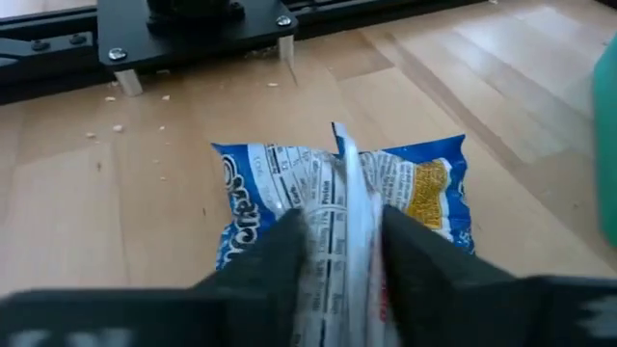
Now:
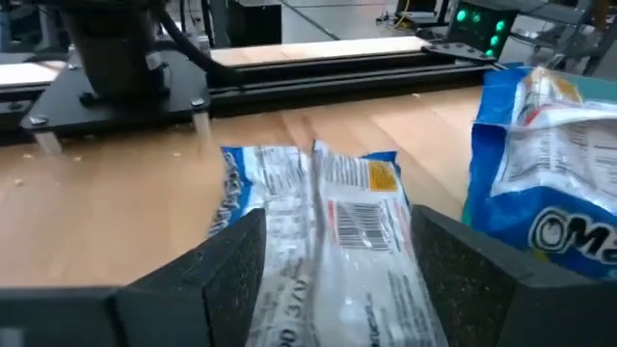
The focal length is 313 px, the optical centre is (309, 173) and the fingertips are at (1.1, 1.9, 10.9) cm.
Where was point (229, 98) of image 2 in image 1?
[308, 16]
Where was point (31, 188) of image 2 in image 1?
[132, 135]
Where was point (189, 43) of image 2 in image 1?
out of view
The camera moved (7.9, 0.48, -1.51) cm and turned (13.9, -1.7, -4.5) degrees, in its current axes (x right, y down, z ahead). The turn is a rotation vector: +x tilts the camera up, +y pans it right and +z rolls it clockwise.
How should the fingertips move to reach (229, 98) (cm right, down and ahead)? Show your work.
Match in image 1: (308, 16)
Lens distortion: small
Without the rotation = (308, 16) rotated by (-13.9, 1.7, 4.5) degrees = (325, 103)
Disparity in x = 325 - 229 = 96 px
Pixels from centre = 325 - 309 = 16 px
Depth = (focal length × move right - pixels from centre × move ahead) / disparity = (313 × 7.9 - 16 × (-1.51)) / 96 = (2472.7 - (-24.16)) / 96 = 2496.86 / 96 = 26.0 cm
Right of the camera = (x - centre x) × depth / focal length = (229 - 309) × 26.0 / 313 = -6.6 cm
Down from the camera = (y - centre y) × depth / focal length = (98 - 173) × 26.0 / 313 = -6.2 cm
Offset = (right, down, depth) - fingertips = (-6.6, -6.2, 26.0) - (1.1, 1.9, 10.9) = (-7.7, -8.1, 15.1) cm
Between the fingers? no
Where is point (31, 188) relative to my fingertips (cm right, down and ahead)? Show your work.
Match in image 1: (132, 135)
Lens distortion: small
Without the rotation = (132, 135) rotated by (-13.9, 1.7, 4.5) degrees = (145, 198)
Disparity in x = 145 - 31 = 114 px
Pixels from centre = 145 - 309 = -164 px
Depth = (focal length × move right - pixels from centre × move ahead) / disparity = (313 × 7.9 - (-164) × (-1.51)) / 114 = (2472.7 - 247.64) / 114 = 2225.06 / 114 = 19.5 cm
Right of the camera ≈ -17.6 cm
Down from the camera ≈ 0.9 cm
Offset = (right, down, depth) - fingertips = (-17.6, 0.9, 19.5) - (1.1, 1.9, 10.9) = (-18.7, -1.0, 8.6) cm
Between the fingers? no
